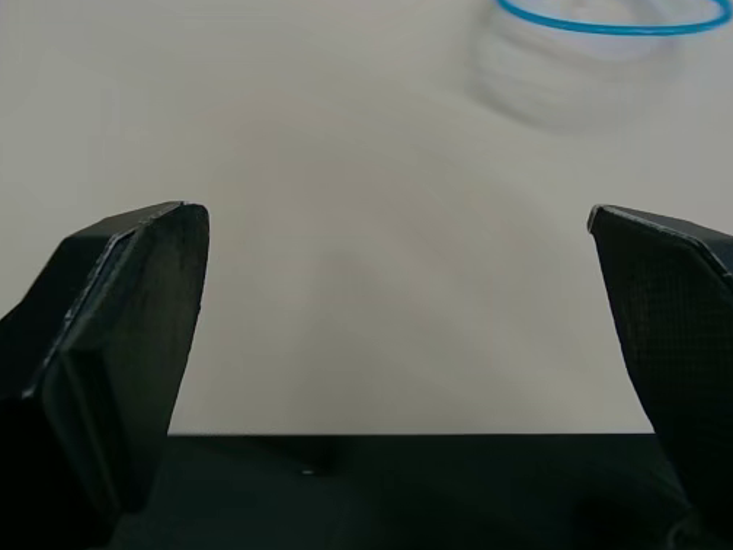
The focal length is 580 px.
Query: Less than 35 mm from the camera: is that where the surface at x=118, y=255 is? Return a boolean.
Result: False
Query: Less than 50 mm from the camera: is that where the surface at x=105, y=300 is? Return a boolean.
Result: False
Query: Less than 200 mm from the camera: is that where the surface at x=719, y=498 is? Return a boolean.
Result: True
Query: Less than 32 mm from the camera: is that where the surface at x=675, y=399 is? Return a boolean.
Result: False
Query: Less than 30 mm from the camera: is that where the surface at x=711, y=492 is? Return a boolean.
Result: False
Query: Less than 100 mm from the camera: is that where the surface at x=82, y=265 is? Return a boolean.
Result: True
